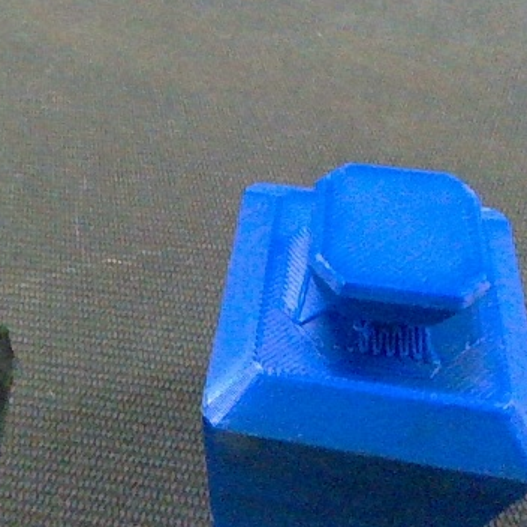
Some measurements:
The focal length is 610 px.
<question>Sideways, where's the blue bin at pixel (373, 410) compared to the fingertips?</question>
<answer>right: 1.1 cm</answer>
